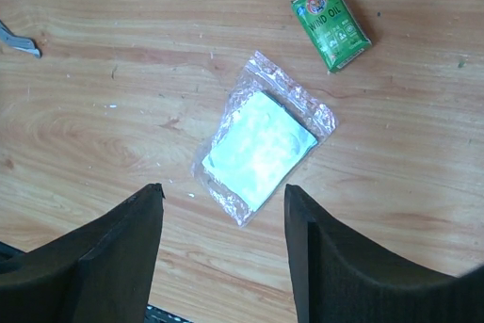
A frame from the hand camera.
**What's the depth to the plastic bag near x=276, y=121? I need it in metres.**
Depth: 0.335 m.

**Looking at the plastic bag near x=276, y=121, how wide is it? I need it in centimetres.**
7.6 cm or so.

